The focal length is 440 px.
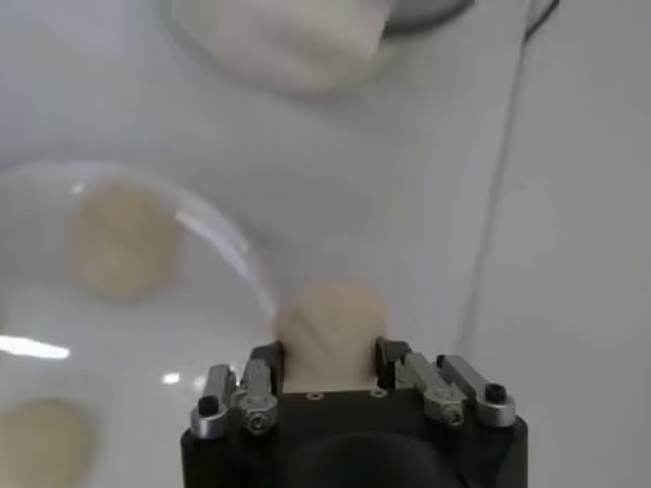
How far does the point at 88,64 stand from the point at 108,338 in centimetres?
23.4

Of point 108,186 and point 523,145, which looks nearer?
point 108,186

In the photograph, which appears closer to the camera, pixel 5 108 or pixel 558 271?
pixel 5 108

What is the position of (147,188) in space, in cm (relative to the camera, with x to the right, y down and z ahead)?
(-15.1, -4.6, 36.6)

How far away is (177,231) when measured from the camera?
38.0cm

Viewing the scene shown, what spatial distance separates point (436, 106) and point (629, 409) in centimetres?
42.4

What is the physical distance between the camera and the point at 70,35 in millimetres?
363

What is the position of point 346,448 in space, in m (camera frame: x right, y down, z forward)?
(0.006, 0.061, 0.131)

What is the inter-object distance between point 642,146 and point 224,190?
0.526 meters

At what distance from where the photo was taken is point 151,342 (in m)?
0.376

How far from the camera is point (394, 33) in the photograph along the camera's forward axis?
30.4cm

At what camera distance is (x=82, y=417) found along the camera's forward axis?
0.350m

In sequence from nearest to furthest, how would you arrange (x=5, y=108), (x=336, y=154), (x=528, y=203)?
(x=5, y=108)
(x=336, y=154)
(x=528, y=203)

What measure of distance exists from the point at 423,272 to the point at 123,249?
0.314 m

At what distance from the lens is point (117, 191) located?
35.7 centimetres

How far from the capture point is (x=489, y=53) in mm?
560

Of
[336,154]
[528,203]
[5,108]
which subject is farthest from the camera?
[528,203]

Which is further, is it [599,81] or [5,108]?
[599,81]

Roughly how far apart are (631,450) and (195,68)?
642 millimetres

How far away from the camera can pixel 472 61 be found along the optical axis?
550mm

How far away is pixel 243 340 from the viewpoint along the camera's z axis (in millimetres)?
404

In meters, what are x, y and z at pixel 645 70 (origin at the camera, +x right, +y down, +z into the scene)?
(0.412, -0.223, 0.581)

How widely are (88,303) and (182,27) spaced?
25.6 cm
